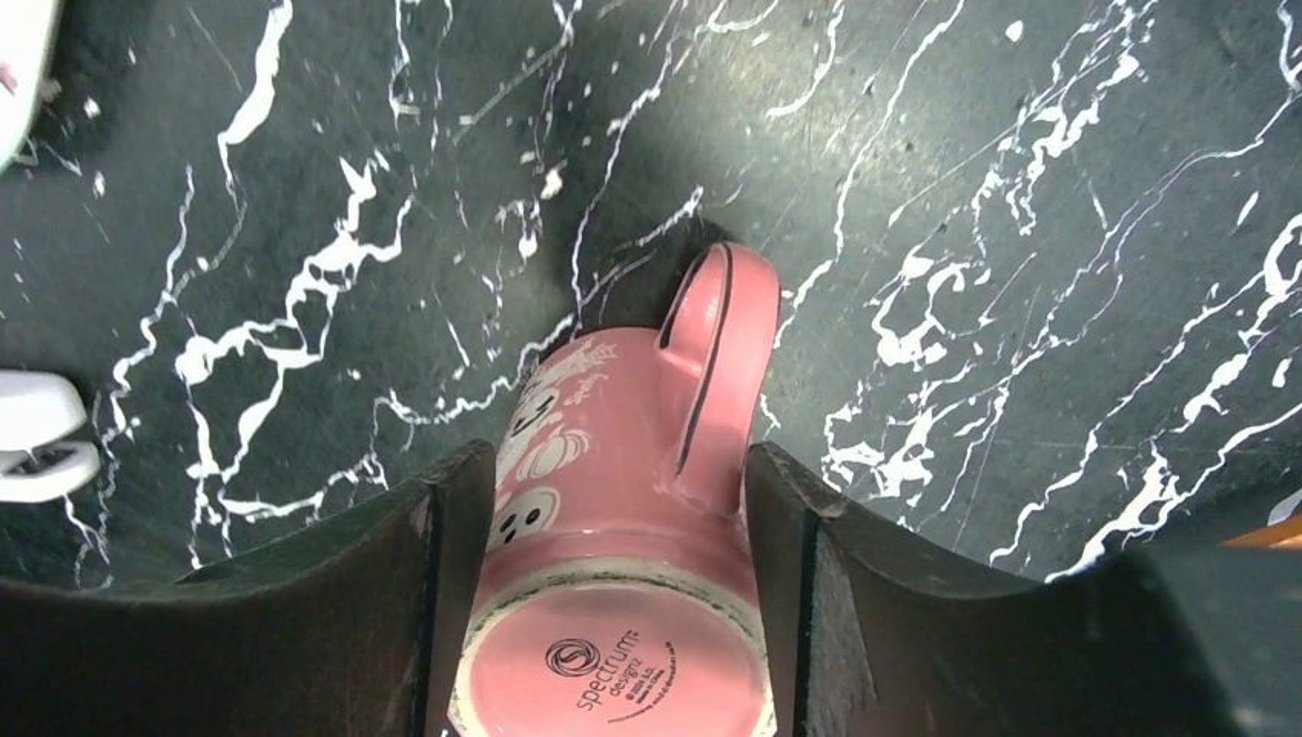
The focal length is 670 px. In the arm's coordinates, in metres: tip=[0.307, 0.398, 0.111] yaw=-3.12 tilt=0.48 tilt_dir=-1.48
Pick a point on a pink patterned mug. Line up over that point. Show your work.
Pink patterned mug: at (616, 633)
Going straight down, the gripper lands at: (622, 416)
Gap right in the picture ≈ 0.000 m
Gap up in the picture ≈ -0.028 m
Picture right, in the arm's axes = (cos(yaw), sin(yaw)) = (cos(-3.12), sin(-3.12)) = (-1.000, -0.022)
Picture up, in the arm's axes = (-sin(yaw), cos(yaw)) = (0.022, -1.000)
Move = gap right × picture right + gap up × picture up = 0.000 × (-1.000, -0.022) + (-0.028) × (0.022, -1.000) = (-0.001, 0.028) m
Goal = tip + move = (0.307, 0.398) + (-0.001, 0.028) = (0.306, 0.426) m
Distance to move = √((-0.001)² + 0.028²) = 0.028 m
Lined up before moving (within 0.02 m)? 0.028 ≥ 0.02, so no
